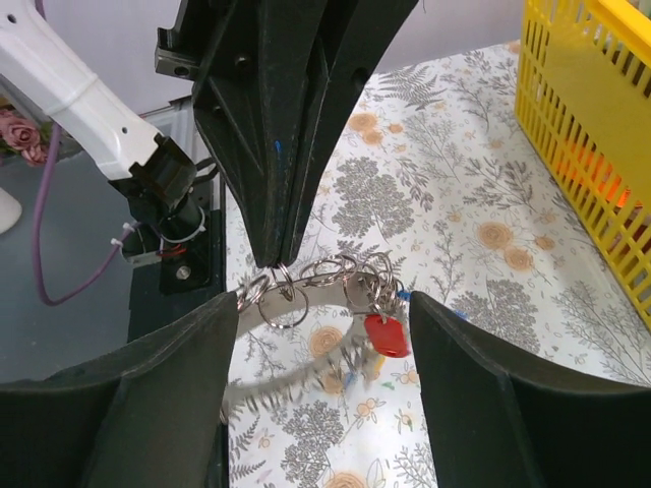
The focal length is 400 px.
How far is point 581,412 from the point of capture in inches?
1.87

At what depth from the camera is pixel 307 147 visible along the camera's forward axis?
15.1 centimetres

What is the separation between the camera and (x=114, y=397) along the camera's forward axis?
0.06 meters

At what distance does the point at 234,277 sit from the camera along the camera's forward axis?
0.51 m

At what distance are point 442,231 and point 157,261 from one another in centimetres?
38.3

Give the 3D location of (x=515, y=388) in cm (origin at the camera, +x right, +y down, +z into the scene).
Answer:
(3.1, 2.3, 6.5)

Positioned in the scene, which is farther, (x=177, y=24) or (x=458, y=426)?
(x=177, y=24)

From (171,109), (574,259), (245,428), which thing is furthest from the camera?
(171,109)

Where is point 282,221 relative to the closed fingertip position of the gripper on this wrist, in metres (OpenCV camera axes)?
(-0.016, -0.030, 0.008)

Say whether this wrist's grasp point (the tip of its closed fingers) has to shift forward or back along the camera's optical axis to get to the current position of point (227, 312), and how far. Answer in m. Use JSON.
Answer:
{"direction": "back", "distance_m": 0.019}

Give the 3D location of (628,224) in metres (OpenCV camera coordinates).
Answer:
(0.289, -0.023, 0.378)

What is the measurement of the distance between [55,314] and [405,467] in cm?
48.1

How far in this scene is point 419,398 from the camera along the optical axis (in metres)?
0.39

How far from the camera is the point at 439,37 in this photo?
0.73 m

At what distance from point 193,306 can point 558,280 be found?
427mm

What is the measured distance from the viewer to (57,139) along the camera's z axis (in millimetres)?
420

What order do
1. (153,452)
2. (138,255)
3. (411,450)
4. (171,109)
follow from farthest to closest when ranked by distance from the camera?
(171,109) > (138,255) > (411,450) > (153,452)

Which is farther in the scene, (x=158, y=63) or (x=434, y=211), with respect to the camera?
(x=434, y=211)

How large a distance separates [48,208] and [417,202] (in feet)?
1.96

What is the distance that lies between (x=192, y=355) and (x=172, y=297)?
44.6 centimetres

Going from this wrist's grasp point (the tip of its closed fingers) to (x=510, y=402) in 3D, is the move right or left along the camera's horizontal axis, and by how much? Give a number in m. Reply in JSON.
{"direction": "right", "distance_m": 0.032}

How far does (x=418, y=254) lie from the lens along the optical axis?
48.3 cm

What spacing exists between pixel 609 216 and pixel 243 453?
1.425ft

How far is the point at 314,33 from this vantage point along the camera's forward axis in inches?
5.07

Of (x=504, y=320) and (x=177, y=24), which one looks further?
(x=504, y=320)

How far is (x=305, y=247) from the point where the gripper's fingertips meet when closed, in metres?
0.37

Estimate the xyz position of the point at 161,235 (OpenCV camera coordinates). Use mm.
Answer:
(-224, -18, 541)
